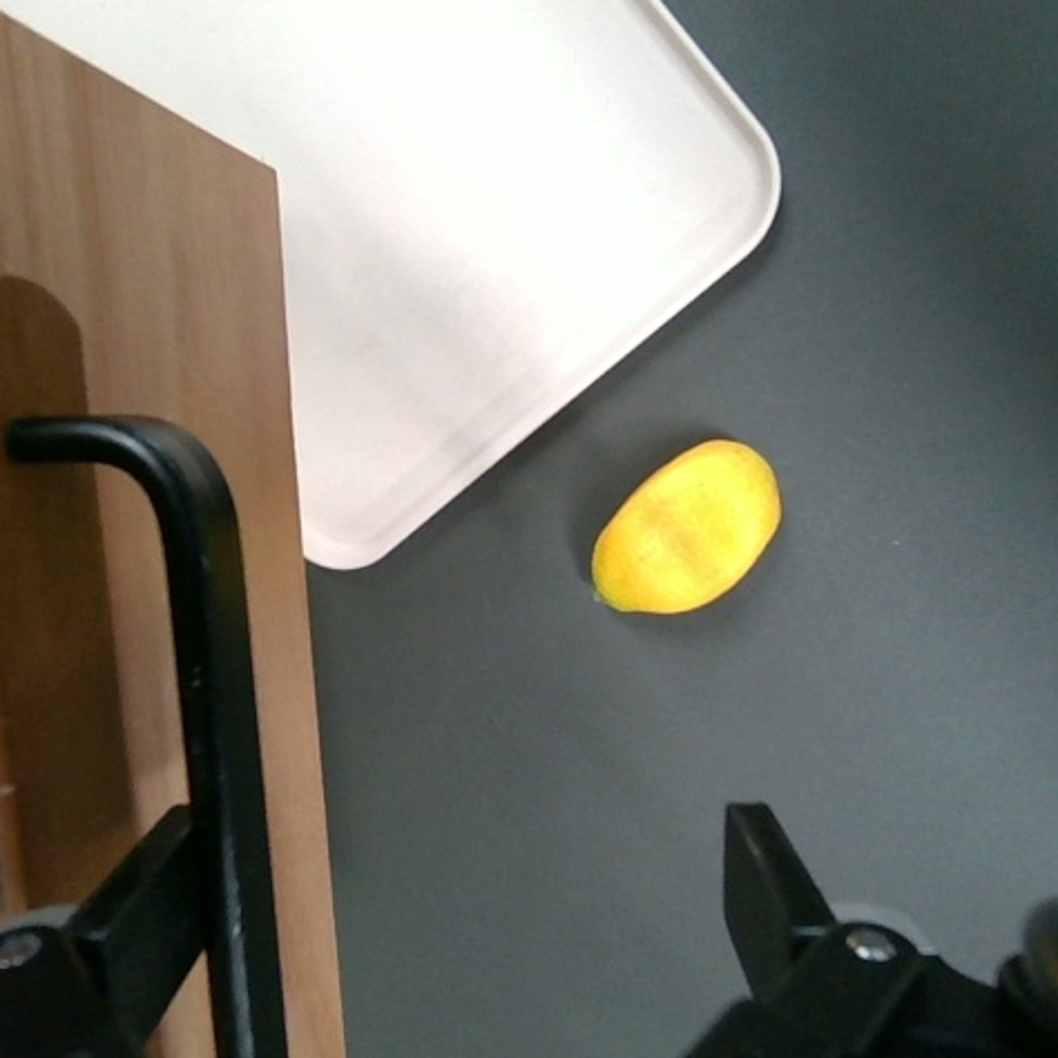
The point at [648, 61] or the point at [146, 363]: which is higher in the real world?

the point at [146, 363]

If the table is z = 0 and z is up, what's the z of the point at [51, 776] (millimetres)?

267 millimeters

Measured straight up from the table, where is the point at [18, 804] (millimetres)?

274 millimeters

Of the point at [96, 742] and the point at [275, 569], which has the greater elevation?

the point at [96, 742]

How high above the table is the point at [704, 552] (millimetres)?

39 millimeters

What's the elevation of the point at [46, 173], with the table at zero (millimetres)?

249 millimeters

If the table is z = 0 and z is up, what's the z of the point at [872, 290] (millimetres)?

0 millimeters

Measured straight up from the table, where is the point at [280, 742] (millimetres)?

205 millimeters

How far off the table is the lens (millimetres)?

380 millimeters

